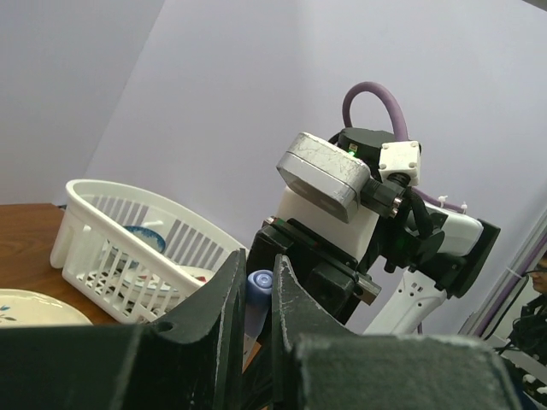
What is the true 3D distance from the dark blue pen cap at (x=260, y=284) to the point at (x=253, y=226)?
28.1 in

How much distance lies between the point at (x=408, y=206) and the point at (x=243, y=242), point to point?
23.4 in

Camera-to-dark blue pen cap at (x=260, y=284) range?
4.7 in

Along the viewing direction, how far away is the point at (x=62, y=190)?
35.2 in

